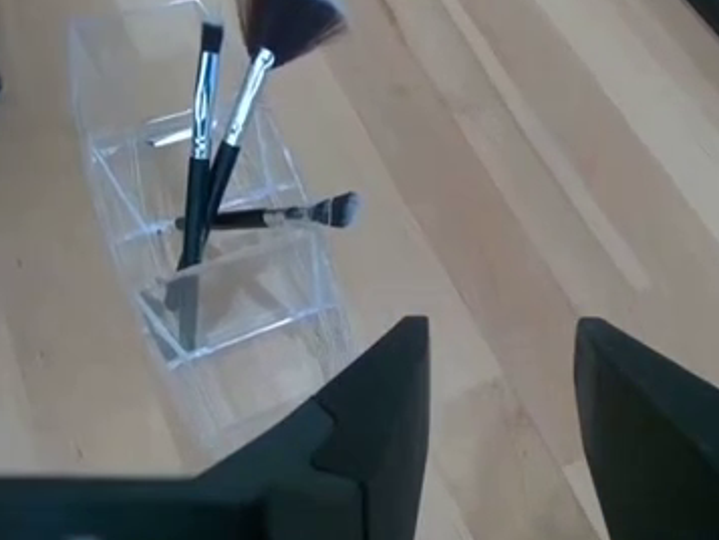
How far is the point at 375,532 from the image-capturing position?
0.211ft

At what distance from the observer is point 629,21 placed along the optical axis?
39.6cm

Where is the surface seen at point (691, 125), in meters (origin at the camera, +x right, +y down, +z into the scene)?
(0.192, -0.083, 0.357)

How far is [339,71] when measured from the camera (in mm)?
378

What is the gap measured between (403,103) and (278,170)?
0.08m

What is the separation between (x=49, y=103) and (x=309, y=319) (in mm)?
188

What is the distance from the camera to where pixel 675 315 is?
302mm

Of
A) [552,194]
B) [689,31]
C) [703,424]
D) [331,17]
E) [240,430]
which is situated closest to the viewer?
[703,424]

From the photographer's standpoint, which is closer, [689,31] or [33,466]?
[33,466]

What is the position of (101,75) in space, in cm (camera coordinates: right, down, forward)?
(-14.0, -10.7, 37.7)

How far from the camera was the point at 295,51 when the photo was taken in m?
0.26

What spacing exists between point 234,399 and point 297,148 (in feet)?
0.45

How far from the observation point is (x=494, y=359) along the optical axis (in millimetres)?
296

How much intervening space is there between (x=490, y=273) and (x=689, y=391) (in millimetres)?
244

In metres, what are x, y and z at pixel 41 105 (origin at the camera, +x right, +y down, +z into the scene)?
(-0.166, -0.087, 0.367)

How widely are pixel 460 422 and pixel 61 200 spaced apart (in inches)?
8.71

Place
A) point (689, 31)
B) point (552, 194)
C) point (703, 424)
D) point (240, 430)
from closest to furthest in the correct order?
point (703, 424) → point (240, 430) → point (552, 194) → point (689, 31)

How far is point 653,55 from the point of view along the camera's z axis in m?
0.38

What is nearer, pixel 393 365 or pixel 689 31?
pixel 393 365

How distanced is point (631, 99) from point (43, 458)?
345 millimetres

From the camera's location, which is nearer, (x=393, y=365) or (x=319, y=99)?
(x=393, y=365)

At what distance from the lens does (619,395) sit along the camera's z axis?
85 mm

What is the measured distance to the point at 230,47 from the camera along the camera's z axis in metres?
0.39
